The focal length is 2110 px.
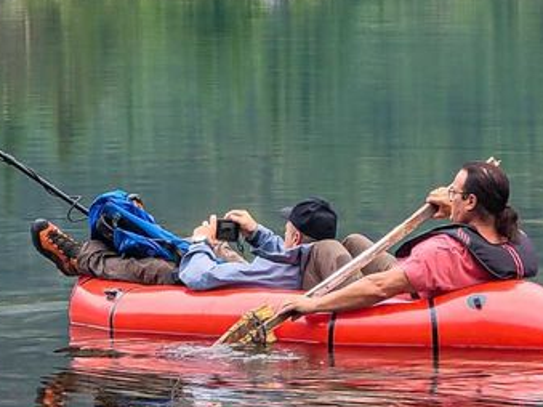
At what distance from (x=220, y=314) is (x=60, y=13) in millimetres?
38488

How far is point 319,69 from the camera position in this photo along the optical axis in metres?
35.5

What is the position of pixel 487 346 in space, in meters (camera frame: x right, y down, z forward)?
(1.34, 0.89, 13.02)

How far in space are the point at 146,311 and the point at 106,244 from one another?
2.76ft

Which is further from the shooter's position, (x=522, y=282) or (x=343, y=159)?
(x=343, y=159)

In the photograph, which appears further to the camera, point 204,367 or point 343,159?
point 343,159

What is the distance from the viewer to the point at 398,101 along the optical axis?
99.2 feet

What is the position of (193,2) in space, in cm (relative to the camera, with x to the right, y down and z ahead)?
(-209, -537, 5642)

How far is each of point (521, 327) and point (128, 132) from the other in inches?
569

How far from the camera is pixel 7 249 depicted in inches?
704

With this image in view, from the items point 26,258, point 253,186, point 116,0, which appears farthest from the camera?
point 116,0

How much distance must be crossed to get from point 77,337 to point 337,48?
1021 inches

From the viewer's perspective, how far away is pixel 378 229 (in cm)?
1837

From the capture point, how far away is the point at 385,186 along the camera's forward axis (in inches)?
841

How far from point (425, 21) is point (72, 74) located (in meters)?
13.6

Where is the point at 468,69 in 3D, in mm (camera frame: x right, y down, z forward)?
(3272, -2221, 35040)

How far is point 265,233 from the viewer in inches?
575

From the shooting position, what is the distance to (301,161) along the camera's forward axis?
23914 mm

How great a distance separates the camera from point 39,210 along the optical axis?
66.0 feet

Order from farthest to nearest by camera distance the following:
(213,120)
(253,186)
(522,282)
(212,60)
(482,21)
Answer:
(482,21), (212,60), (213,120), (253,186), (522,282)

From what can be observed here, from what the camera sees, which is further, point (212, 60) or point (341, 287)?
point (212, 60)

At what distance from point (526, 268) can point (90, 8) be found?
4151cm

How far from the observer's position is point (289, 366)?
43.0 ft
